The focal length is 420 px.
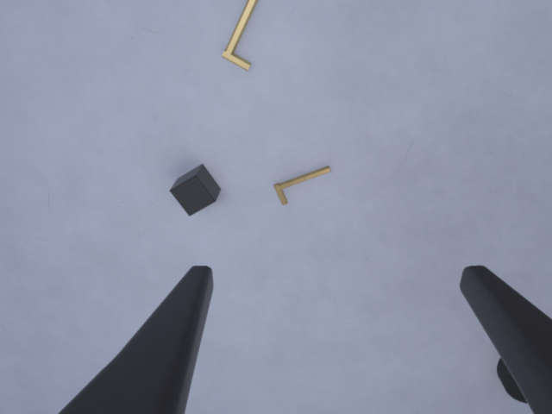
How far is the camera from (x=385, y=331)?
47.0 centimetres

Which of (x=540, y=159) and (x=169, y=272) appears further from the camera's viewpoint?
(x=169, y=272)

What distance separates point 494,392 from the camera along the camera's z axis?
50.4 centimetres

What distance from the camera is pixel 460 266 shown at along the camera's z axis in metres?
0.428

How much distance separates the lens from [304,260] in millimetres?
433

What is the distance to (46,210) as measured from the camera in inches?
16.56

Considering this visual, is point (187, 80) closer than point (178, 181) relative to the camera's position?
Yes

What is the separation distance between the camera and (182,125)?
376 millimetres

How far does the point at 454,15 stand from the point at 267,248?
10.30 inches

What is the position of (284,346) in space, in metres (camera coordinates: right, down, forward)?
(0.009, 0.161, 0.486)

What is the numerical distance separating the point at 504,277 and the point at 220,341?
0.316 metres

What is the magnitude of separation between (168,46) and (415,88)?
0.682 feet

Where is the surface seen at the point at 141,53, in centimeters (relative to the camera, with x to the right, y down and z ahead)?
(-11.2, -12.8, 35.0)

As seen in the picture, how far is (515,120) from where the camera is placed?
0.361 meters

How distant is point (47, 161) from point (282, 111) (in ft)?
0.746

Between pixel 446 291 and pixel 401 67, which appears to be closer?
pixel 401 67

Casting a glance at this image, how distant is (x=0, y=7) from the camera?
0.339m
